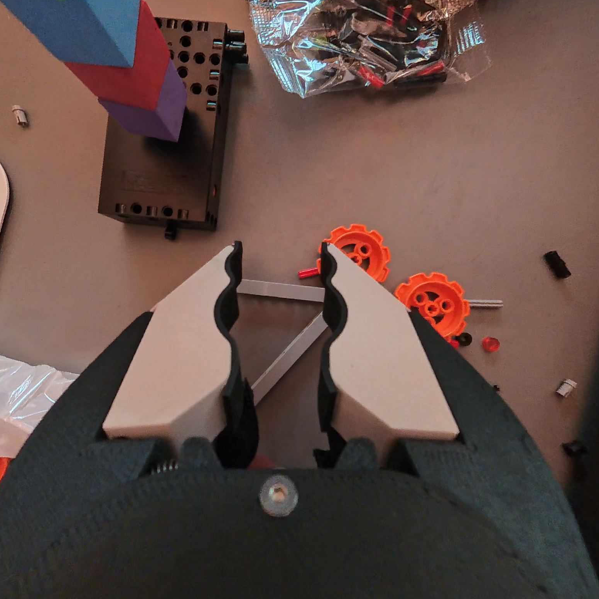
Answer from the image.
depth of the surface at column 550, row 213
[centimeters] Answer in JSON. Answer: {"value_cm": 18.5}
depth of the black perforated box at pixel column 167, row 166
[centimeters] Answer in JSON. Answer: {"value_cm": 15.1}
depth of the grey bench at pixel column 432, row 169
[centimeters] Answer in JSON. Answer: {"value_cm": 18.1}
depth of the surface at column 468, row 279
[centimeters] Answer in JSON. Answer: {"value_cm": 18.5}
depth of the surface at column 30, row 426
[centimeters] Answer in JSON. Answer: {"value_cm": 14.1}
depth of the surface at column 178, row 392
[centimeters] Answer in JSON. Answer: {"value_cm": 6.9}
